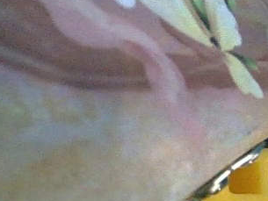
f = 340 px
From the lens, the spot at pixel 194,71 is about 75 millimeters away.
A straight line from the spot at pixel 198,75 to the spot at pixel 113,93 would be 25 millimeters long.
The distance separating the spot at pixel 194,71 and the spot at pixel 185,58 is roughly 4 millimeters.
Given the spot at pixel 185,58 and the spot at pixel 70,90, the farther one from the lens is the spot at pixel 185,58.
